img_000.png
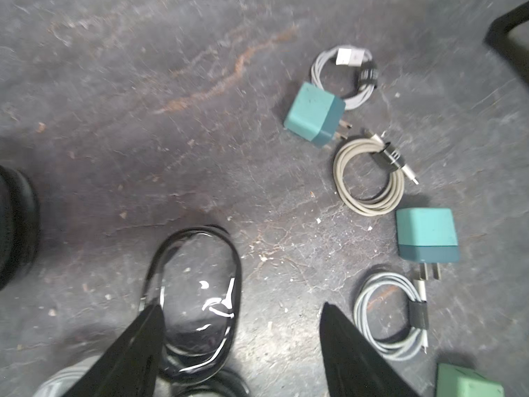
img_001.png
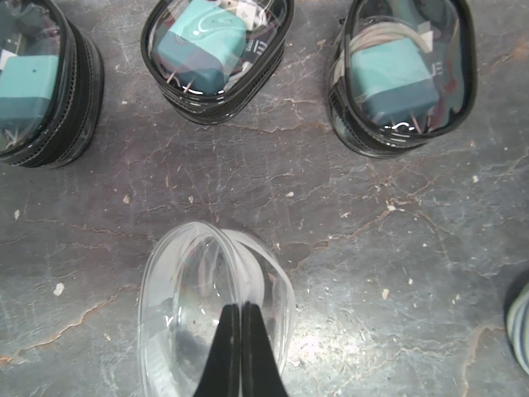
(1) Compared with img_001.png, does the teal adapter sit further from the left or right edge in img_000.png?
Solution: left
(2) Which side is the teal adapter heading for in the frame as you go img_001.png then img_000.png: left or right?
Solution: right
